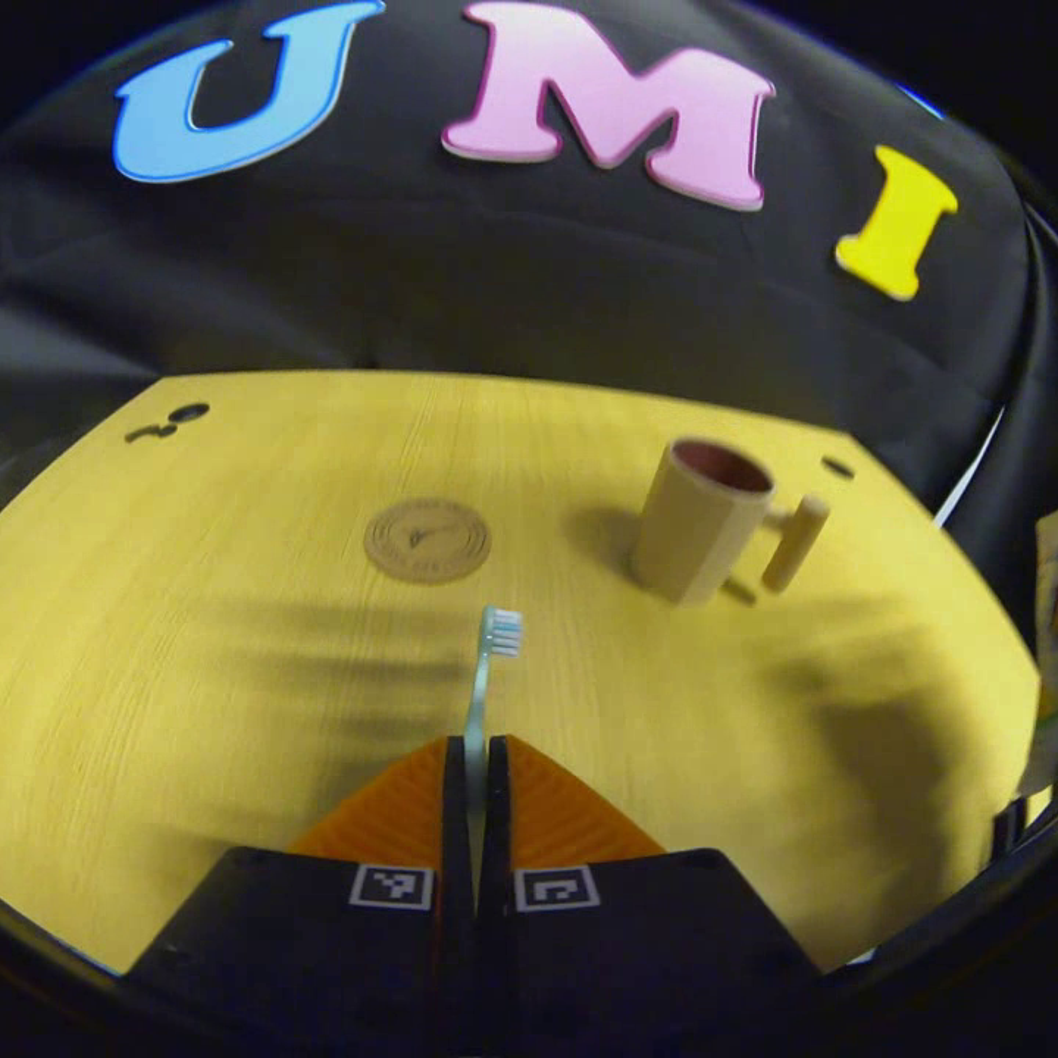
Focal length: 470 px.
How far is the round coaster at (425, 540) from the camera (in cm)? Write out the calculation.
Physical size ≈ 9.5 cm
Edges: (363, 540), (491, 540)
Size in the image = 491 - 363 = 128 px
Depth = focal length * physical size / size in the image = 470 * 9.5 / 128 = 34.9 cm
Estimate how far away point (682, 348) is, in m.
0.513
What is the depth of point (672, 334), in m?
0.497
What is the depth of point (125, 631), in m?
0.240
